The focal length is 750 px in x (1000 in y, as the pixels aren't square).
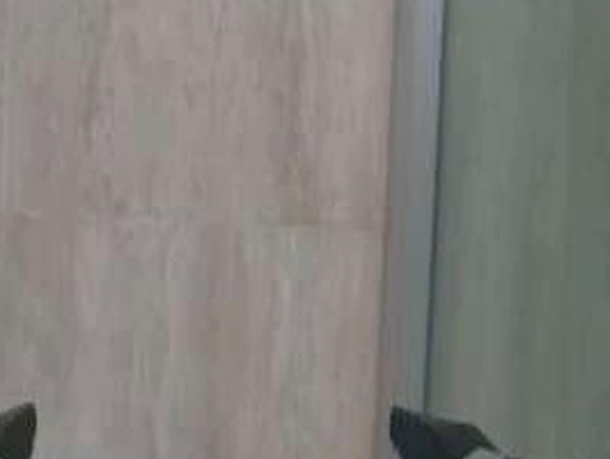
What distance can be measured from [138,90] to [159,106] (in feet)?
0.06

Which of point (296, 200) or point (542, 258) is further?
point (296, 200)

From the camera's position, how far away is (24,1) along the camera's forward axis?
564 millimetres

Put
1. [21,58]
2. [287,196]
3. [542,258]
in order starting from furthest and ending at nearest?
[287,196], [21,58], [542,258]

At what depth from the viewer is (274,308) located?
2.053 ft

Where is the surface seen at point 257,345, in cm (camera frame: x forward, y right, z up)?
(62.5, -4.1, -7.2)

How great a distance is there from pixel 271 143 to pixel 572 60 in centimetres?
25.5

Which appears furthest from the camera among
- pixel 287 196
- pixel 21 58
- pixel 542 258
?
pixel 287 196

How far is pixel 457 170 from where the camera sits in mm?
572

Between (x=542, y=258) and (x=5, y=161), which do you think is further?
(x=5, y=161)

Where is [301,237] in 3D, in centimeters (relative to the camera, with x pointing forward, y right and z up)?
(62.6, -0.5, -0.4)

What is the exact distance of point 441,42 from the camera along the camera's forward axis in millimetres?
596

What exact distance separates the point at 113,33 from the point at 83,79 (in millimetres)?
37

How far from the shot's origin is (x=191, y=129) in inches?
23.62

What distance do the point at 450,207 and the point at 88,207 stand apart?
0.28 meters

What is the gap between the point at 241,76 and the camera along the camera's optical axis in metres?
0.60

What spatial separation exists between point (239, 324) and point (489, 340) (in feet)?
0.67

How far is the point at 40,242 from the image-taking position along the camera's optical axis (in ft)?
1.91

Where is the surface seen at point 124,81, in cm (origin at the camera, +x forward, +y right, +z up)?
(58.6, -14.7, 9.1)

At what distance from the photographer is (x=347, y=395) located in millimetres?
644

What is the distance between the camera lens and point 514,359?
0.48 meters

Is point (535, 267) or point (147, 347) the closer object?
point (535, 267)

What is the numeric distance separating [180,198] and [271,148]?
0.08 meters
